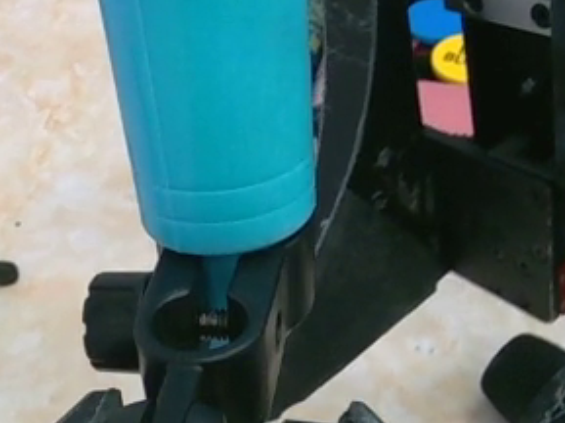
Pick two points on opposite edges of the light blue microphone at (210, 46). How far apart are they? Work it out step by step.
Actual size ≈ 3.0 cm
Edges: (109, 52), (307, 42)
Apparent size = √((307 - 109)² + (52 - 42)²) = 198 px
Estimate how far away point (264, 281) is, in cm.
13.8
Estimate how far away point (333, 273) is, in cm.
22.8
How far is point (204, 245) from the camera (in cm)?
14.0
